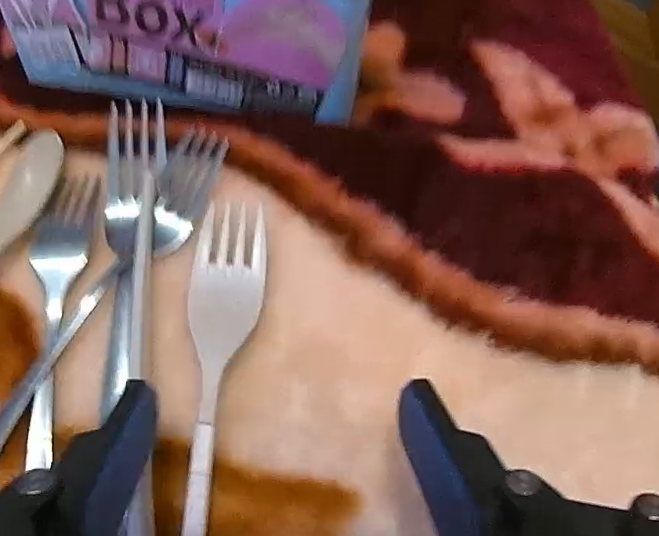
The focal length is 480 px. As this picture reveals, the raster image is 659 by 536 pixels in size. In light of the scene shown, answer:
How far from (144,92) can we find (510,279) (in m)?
0.183

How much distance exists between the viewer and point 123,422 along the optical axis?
9.3 centimetres

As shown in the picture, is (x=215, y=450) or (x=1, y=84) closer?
(x=215, y=450)

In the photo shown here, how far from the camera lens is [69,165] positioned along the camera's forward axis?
183 mm

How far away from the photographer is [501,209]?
0.625ft

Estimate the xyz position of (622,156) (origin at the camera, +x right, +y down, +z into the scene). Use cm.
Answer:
(16.8, -6.2, 23.2)

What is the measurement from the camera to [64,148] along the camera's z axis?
7.34 inches

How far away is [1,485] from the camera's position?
0.117 meters

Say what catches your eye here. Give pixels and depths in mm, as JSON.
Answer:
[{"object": "white plastic fork", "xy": [223, 318], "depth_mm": 155}, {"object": "fuzzy peach-and-maroon blanket", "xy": [470, 365], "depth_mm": 156}]

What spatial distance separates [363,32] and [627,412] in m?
0.182

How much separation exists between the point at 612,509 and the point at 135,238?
16.5 centimetres

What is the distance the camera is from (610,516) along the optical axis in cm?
7.0

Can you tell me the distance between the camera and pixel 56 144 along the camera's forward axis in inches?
6.89

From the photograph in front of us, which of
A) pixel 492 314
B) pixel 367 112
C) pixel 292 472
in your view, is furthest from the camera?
pixel 367 112

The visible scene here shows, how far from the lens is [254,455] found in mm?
135

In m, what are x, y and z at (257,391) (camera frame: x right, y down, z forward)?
(-0.022, 0.038, 0.146)

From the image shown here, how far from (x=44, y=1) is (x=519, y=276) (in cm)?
23.8

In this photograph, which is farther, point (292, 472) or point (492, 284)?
point (492, 284)
